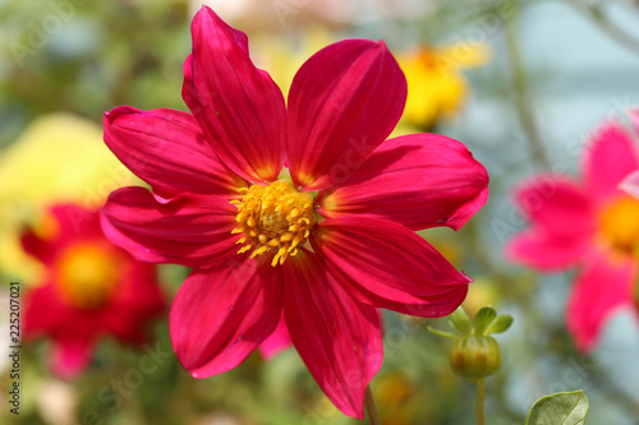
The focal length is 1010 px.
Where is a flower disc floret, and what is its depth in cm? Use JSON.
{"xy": [274, 220], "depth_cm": 22.8}
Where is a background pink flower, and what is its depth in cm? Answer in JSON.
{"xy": [86, 290], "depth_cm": 50.5}
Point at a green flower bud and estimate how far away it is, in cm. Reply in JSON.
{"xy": [474, 356], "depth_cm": 21.8}
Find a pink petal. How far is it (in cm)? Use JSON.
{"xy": [234, 100], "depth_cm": 22.2}
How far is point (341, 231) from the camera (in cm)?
22.6
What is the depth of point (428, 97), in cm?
52.7
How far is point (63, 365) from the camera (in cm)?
48.4
